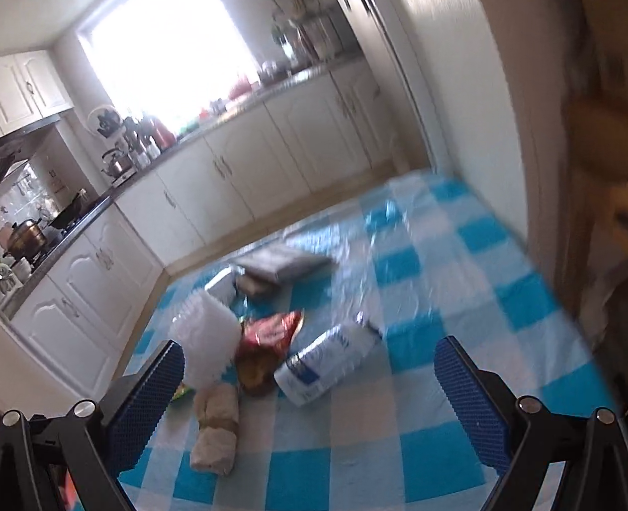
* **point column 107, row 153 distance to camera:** 1878 mm
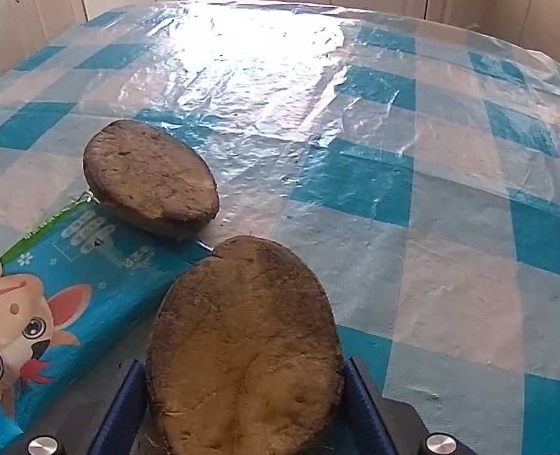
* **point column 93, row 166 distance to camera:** 151 mm
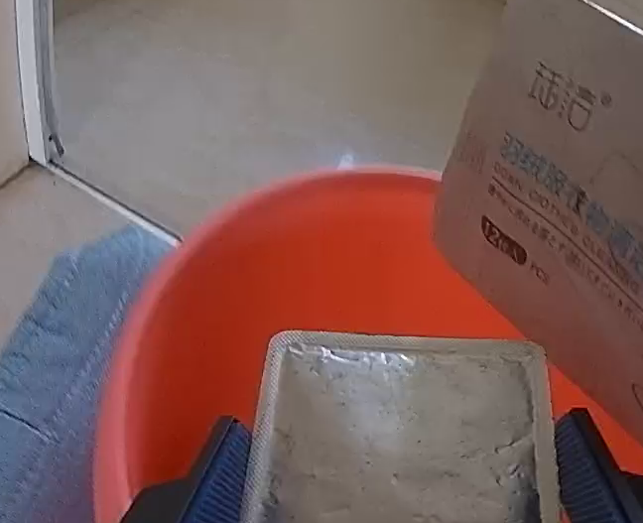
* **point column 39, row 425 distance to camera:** 173 mm
